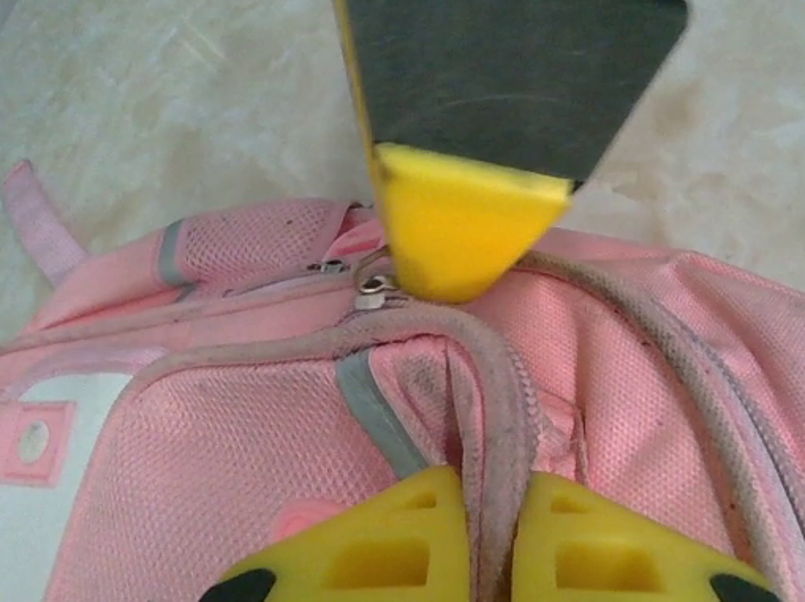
Q: Does the ray from the fingers go within 3.1 centimetres of the bag at (222, 380)? Return a boolean.
A: False
Q: How far in the gripper's pointing direction does the bag at (222, 380) lie beyond the fingertips? (Unit: centimetres)
A: Roughly 4.7 centimetres.
